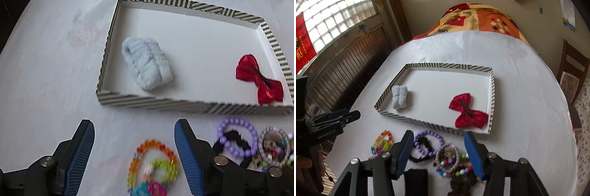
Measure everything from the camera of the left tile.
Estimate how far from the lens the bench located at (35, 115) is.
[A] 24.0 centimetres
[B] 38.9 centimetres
A
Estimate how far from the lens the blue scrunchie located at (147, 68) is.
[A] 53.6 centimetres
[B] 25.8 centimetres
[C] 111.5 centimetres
B
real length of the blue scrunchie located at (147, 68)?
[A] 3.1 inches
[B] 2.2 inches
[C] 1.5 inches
A
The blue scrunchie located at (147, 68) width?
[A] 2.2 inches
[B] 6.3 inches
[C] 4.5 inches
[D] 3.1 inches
A
